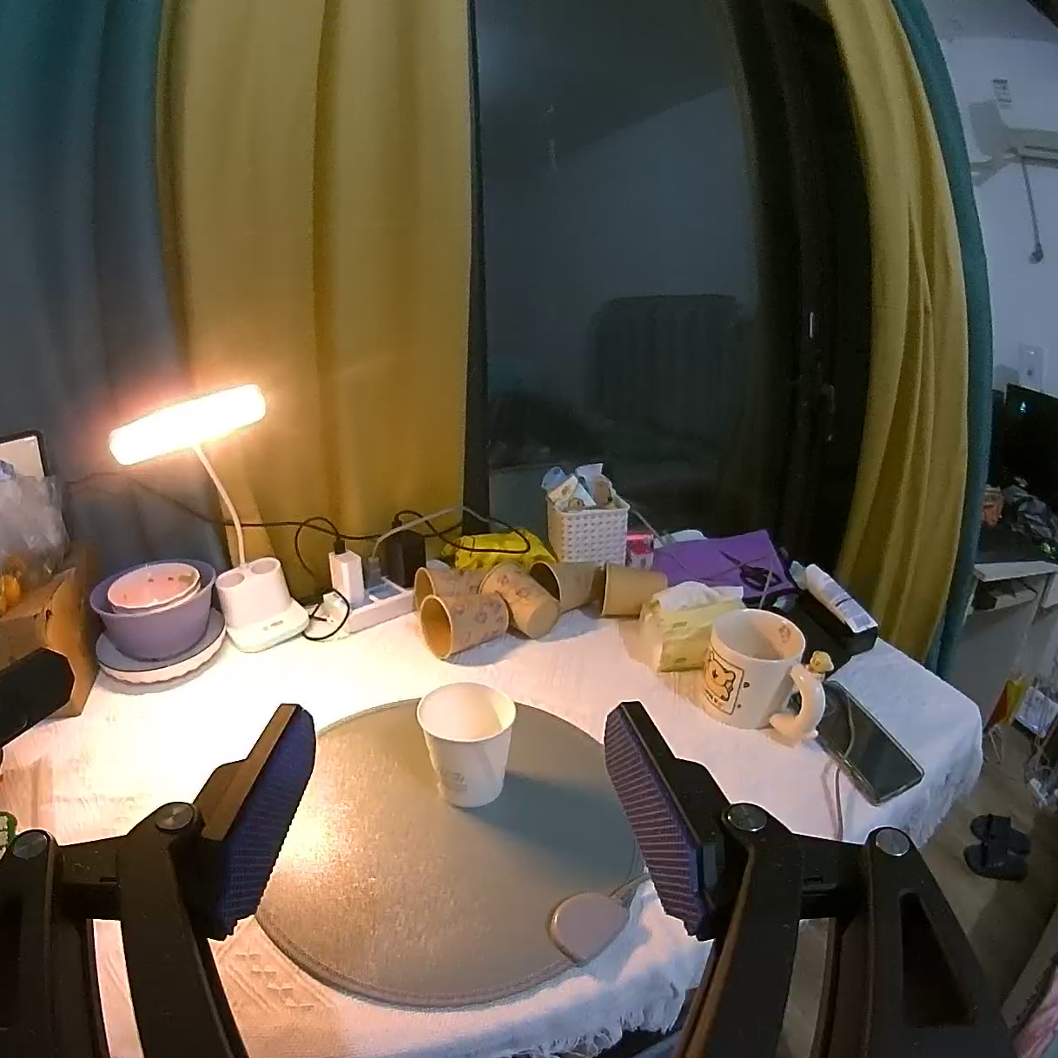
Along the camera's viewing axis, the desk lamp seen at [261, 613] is 650mm out.
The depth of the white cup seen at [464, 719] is 414mm.
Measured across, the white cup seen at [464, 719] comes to 61mm.
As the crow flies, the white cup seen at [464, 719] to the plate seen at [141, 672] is 376mm.
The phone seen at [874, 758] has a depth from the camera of 360mm.
